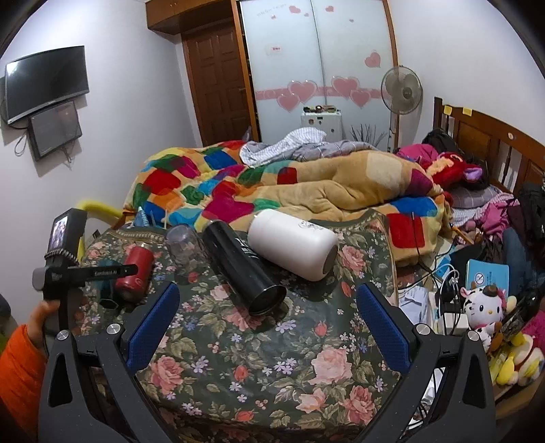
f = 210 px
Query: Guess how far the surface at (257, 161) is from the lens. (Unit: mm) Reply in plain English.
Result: 963 millimetres from the camera.
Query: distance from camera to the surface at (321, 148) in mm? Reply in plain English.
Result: 785 millimetres or so.
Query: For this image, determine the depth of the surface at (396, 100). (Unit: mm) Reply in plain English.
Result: That's 1207 millimetres.
